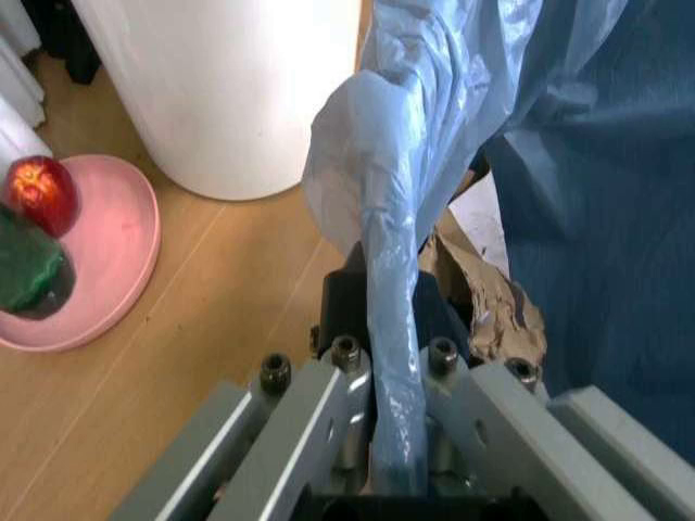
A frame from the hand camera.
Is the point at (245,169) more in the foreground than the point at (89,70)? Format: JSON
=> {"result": true}
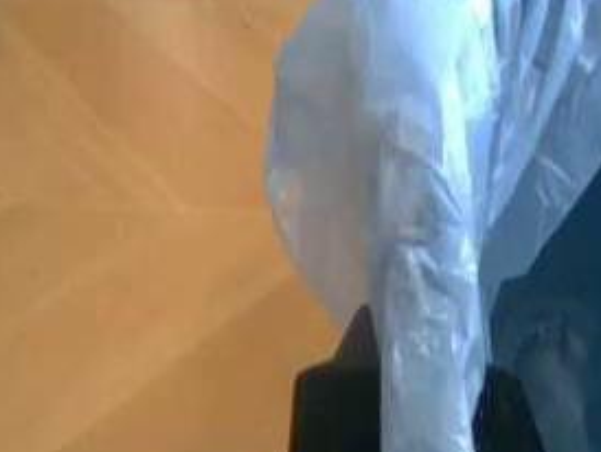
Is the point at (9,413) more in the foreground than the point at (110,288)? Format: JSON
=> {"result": true}
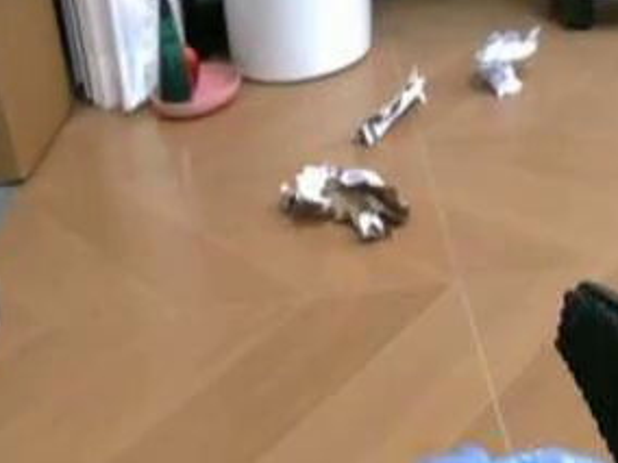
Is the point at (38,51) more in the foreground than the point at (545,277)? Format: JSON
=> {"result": false}
